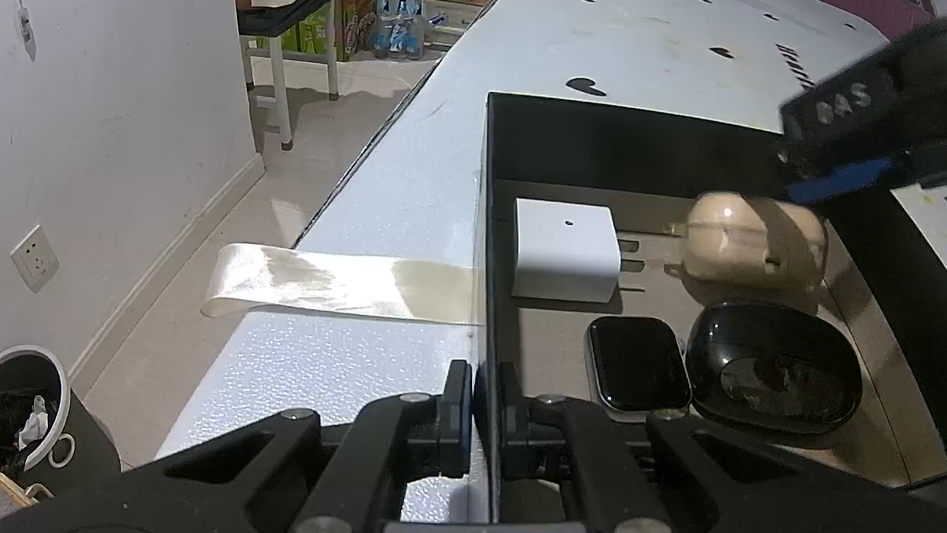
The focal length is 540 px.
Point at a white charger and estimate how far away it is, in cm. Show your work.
Position in the image: (566, 244)
Edge pixels: (516, 247), (620, 254)
Size in pixels = sqrt((620 - 516)^2 + (254 - 247)^2) = 104 px
True size: about 4.2 cm
Distance = focal length * true size / size in pixels = 540 * 4.2 / 104 = 21.8 cm
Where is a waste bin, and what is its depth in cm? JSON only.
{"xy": [76, 453], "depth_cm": 62.6}
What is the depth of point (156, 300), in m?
1.075
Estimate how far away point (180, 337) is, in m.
1.017
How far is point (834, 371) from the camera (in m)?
0.178
